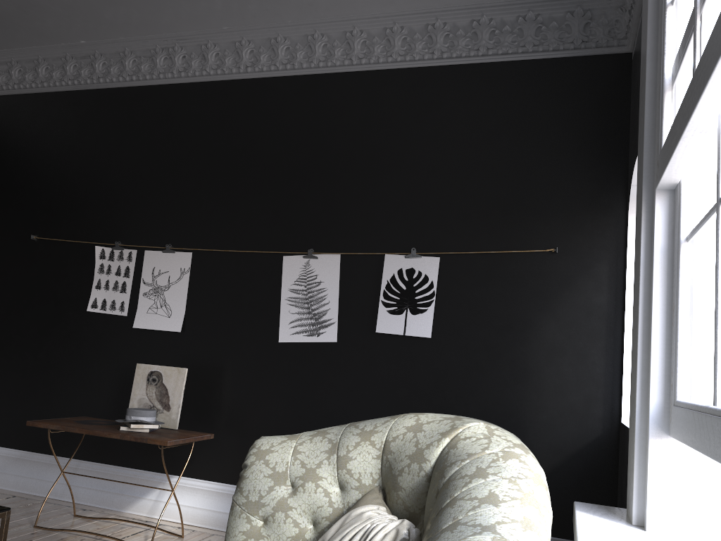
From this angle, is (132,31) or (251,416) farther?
(132,31)

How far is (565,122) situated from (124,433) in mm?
3613

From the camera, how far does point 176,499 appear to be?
422cm

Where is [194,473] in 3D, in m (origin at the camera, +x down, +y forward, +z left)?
(1.44, 4.74, 1.26)

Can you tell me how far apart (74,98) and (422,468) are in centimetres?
500

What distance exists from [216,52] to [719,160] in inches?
180

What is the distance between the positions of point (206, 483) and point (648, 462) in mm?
3666

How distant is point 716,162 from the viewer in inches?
57.4

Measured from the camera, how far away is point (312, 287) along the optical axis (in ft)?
15.3

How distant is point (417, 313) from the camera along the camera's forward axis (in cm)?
437

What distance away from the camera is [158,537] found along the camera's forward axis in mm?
4289

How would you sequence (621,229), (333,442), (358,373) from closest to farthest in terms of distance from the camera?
(333,442) → (621,229) → (358,373)

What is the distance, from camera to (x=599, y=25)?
4241 mm

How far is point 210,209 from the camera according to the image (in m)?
5.04

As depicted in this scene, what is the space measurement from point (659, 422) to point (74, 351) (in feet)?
15.6

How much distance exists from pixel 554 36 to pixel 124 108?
3591 mm

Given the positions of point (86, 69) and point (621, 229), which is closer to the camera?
point (621, 229)

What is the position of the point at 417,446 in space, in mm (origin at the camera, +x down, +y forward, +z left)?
(600, 2295, -211)

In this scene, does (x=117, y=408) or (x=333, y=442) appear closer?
(x=333, y=442)

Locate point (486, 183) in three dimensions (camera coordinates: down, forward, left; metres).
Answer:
(-0.70, 4.37, -0.89)

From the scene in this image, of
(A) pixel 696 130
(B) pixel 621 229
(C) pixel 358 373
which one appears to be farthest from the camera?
(C) pixel 358 373

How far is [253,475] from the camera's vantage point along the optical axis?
2612 mm

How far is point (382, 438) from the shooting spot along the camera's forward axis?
247 cm
